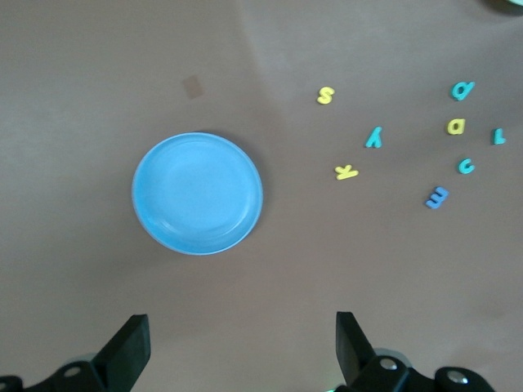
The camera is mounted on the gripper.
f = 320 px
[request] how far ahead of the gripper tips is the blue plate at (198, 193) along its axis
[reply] 350 mm
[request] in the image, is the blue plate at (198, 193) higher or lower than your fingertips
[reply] higher
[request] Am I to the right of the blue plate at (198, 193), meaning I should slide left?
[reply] yes
